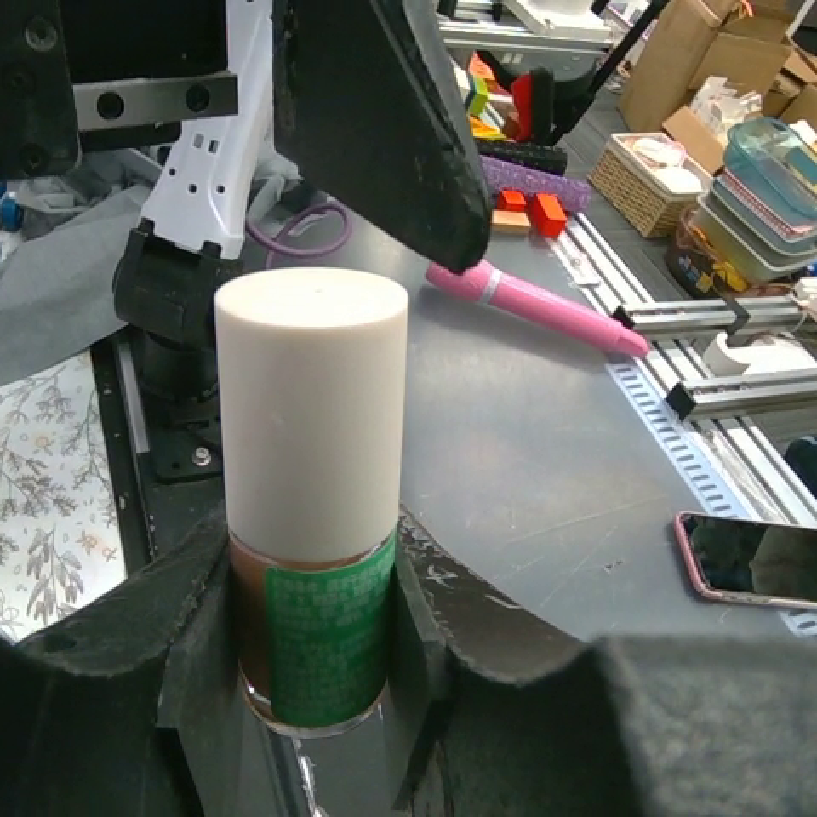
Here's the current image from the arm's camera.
**Can you tell how far the small bottle is from the camera? No need to be exact.**
Approximately 8 cm.

**Edge to edge, how wide is the small bottle? No need to be exact.**
Approximately 2 cm.

**distance from the small bottle near x=307, y=319 to the grey sleeve near x=31, y=307? No need to be exact.**
Approximately 56 cm.

**depth of the grey sleeve
No need to be exact.**
Approximately 59 cm.

